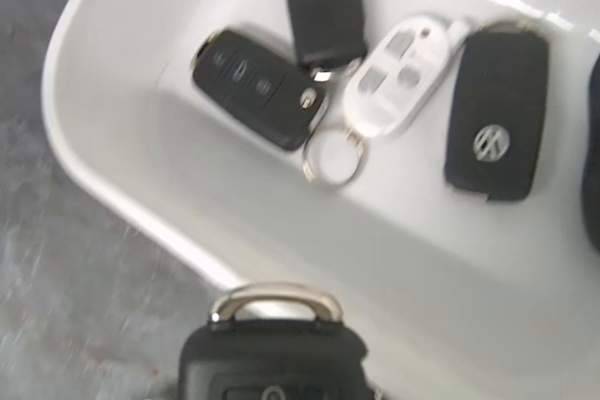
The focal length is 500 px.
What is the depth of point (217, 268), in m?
0.163
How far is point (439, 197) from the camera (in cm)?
20.9
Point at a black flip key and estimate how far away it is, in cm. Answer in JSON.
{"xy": [501, 87], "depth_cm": 19.5}
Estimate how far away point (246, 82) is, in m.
0.227
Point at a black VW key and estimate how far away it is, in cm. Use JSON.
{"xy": [277, 398], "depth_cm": 7.8}
